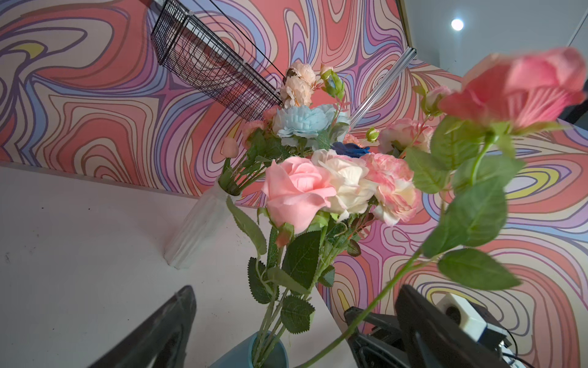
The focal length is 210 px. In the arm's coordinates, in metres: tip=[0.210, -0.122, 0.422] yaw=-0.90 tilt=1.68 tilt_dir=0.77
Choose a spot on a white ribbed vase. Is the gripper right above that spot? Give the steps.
White ribbed vase: pixel (197, 229)
Where the gripper would land: below the picture
Offset right in the picture ≈ -0.061 m
Offset up in the picture ≈ 0.342 m
Picture right, in the arm's axes = (cos(yaw), sin(yaw)) = (cos(-0.90), sin(-0.90)) = (0.622, -0.783)
Picture up, in the arm's axes = (-sin(yaw), cos(yaw)) = (0.783, 0.622)
Move = offset right · picture right + offset up · picture up = -0.061 · (0.622, -0.783) + 0.342 · (0.783, 0.622) = (0.230, 0.260) m
Goal = tip + move = (0.210, -0.122) + (0.230, 0.260) = (0.440, 0.138) m
Length of the move = √(0.230² + 0.260²) = 0.347 m
Lined up (within 0.02 m)? 0.347 ≥ 0.02, so no
